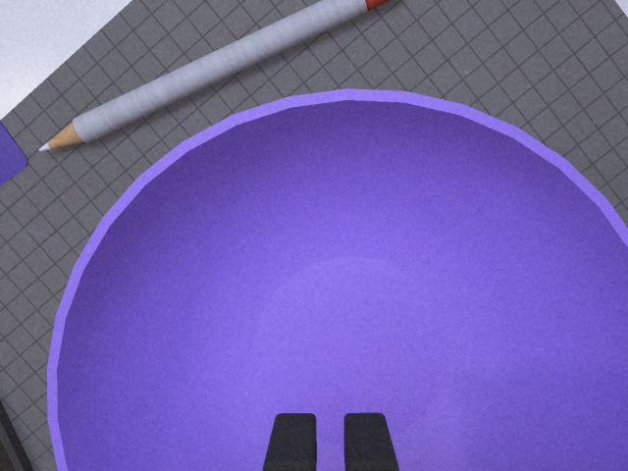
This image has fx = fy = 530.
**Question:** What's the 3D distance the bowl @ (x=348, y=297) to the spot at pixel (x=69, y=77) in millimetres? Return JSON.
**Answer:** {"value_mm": 133}

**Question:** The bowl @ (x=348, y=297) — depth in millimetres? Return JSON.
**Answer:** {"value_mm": 201}

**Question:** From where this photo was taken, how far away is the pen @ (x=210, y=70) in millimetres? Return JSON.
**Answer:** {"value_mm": 187}

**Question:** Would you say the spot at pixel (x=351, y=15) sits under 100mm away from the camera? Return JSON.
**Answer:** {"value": false}

